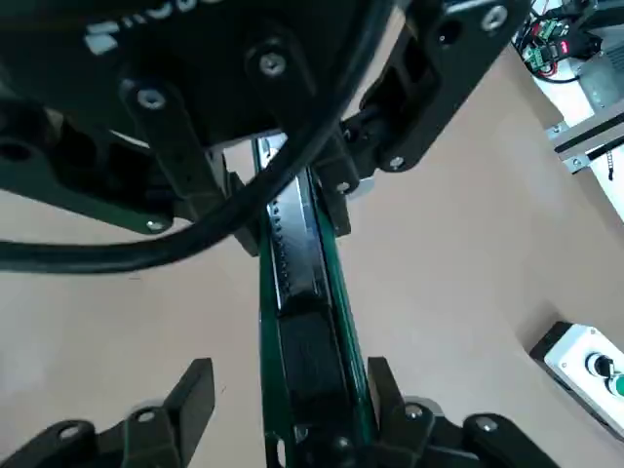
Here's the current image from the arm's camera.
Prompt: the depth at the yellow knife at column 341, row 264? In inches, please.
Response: yellow knife not visible

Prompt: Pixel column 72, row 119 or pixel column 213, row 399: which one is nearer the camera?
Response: pixel column 72, row 119

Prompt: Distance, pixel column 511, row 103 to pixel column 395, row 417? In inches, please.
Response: about 24 in

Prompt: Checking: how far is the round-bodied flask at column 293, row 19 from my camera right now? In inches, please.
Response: not in this picture

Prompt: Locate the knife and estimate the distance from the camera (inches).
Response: column 304, row 323, 5 in

